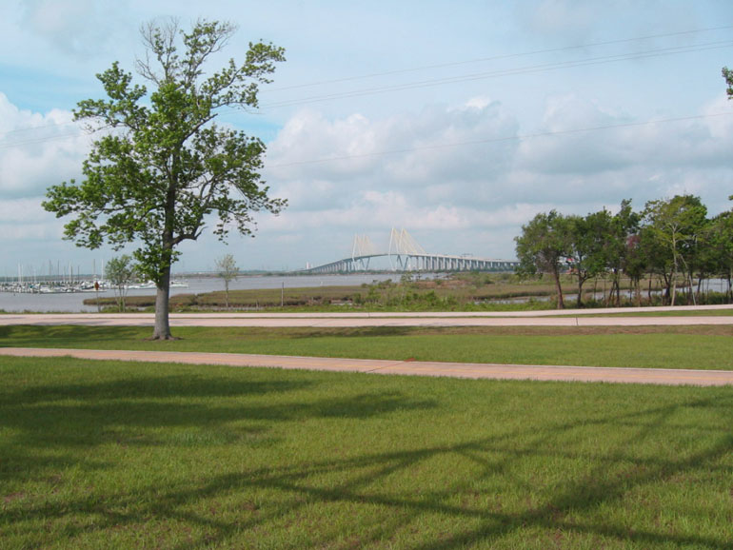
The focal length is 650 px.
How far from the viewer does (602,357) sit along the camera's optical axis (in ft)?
45.2

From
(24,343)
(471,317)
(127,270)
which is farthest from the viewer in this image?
(127,270)

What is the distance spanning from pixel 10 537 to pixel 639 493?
14.4 feet

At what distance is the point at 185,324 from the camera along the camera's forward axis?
31531 millimetres

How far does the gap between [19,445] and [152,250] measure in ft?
52.5

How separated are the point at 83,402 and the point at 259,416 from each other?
2660 millimetres

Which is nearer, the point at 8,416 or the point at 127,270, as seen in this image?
the point at 8,416

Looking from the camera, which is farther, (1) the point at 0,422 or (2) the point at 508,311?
(2) the point at 508,311

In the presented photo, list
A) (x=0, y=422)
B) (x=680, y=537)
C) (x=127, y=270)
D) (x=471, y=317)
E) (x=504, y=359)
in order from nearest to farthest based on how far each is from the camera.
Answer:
(x=680, y=537) → (x=0, y=422) → (x=504, y=359) → (x=471, y=317) → (x=127, y=270)

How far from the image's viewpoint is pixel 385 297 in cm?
4591

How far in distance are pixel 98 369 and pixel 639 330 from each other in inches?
696

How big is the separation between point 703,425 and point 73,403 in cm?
756

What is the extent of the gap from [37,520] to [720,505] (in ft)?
15.6

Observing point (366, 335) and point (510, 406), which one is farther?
point (366, 335)

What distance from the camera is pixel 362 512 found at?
460cm

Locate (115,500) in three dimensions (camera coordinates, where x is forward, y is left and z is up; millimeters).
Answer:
(4852, 1860, -1669)

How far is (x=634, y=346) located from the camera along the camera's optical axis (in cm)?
1623

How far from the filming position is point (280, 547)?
13.3 ft

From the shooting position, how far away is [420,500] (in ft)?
15.9

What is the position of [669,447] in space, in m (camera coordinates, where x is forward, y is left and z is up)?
(6.10, -2.83, -1.61)

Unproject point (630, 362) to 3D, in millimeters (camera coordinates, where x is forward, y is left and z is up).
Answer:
(13000, -5248, -1731)

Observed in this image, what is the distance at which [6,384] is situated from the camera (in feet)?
32.7

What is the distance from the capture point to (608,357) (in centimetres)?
1377
